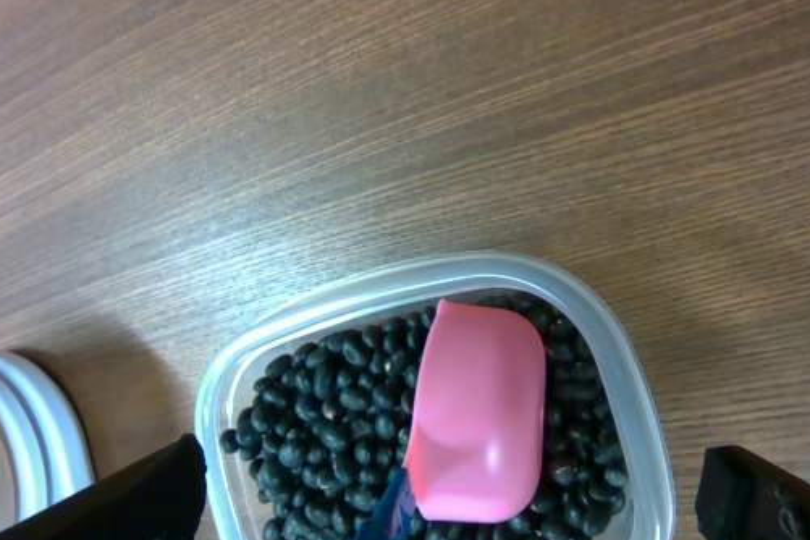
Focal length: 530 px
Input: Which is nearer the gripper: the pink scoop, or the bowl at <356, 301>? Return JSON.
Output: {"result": "pink scoop"}
